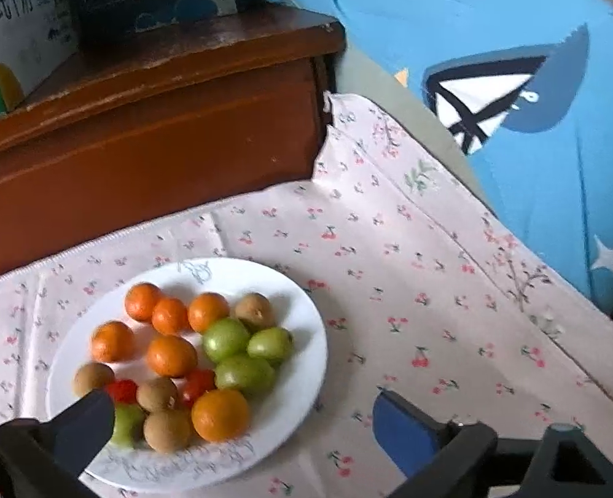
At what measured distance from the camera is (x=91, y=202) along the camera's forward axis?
0.415 meters

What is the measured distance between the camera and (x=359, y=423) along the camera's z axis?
0.261 meters

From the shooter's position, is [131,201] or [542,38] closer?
[542,38]

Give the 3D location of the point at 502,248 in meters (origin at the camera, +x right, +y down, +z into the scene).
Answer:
(0.119, -0.002, 0.258)

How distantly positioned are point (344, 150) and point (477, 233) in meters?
0.189

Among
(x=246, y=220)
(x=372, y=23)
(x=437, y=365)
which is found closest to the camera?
(x=437, y=365)

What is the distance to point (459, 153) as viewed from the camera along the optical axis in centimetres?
28.5

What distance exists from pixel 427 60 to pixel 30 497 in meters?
0.307

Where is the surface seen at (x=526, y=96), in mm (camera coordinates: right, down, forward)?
(115, -79, 207)

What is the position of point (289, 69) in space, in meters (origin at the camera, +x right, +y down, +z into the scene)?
(-0.012, -0.170, 0.412)

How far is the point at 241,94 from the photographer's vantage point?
1.343 ft

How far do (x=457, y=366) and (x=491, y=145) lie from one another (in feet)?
0.464

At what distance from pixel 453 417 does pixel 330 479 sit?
8.2 centimetres

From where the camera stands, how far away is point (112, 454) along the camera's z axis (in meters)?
0.241

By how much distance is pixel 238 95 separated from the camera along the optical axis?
0.410 metres

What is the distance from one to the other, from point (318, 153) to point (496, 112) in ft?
0.852

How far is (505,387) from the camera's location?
26.4cm

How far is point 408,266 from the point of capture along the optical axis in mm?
360

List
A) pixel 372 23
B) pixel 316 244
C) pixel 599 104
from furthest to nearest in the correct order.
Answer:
1. pixel 316 244
2. pixel 372 23
3. pixel 599 104

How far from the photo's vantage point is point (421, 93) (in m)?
0.297

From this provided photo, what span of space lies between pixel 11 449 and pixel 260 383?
0.211 metres

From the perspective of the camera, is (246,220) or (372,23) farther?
(246,220)

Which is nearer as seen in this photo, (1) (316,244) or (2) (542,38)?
(2) (542,38)
